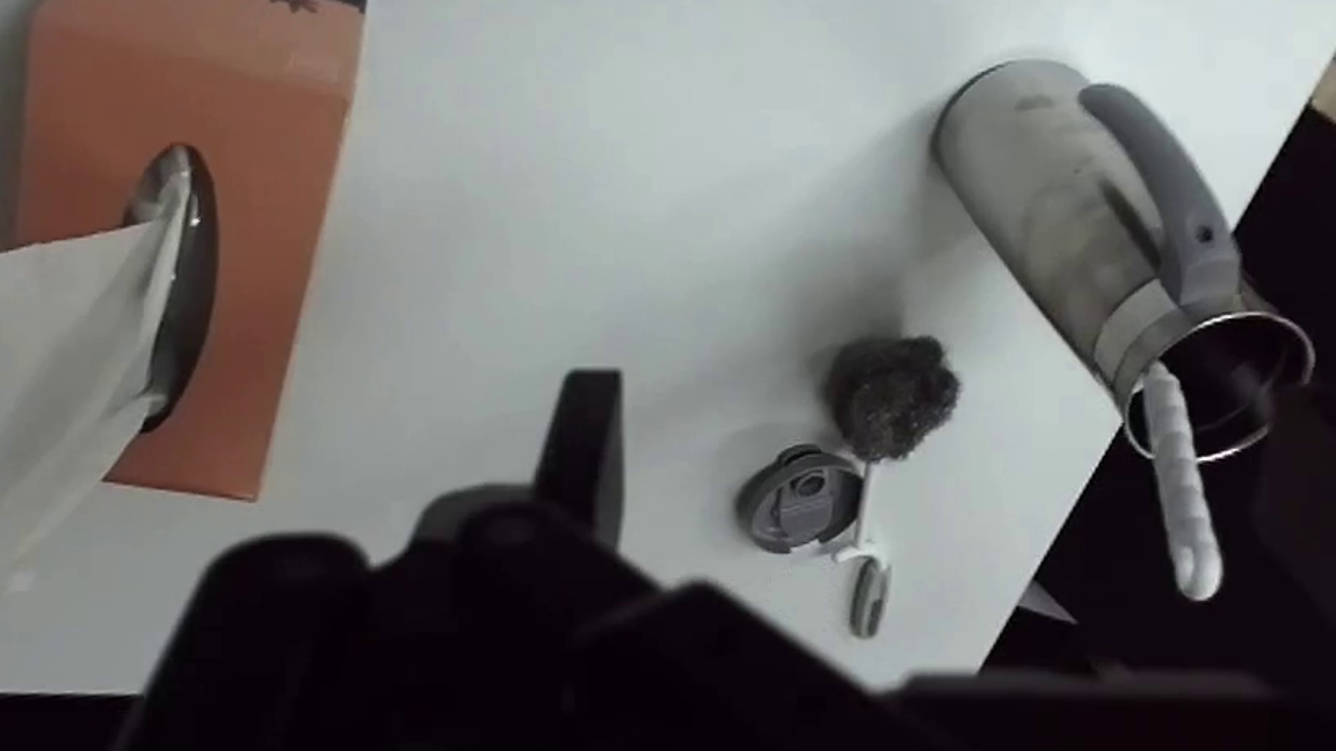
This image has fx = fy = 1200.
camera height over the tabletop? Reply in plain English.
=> It's 572 millimeters up.
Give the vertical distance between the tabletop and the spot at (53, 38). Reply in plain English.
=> Its height is 117 millimeters.
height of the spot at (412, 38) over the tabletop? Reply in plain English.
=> It's 0 millimeters up.
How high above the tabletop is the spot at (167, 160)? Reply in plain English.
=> Its height is 117 millimeters.
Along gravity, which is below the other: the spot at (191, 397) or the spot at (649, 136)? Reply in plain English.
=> The spot at (649, 136) is lower.
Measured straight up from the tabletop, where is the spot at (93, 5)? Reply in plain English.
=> Its height is 101 millimeters.
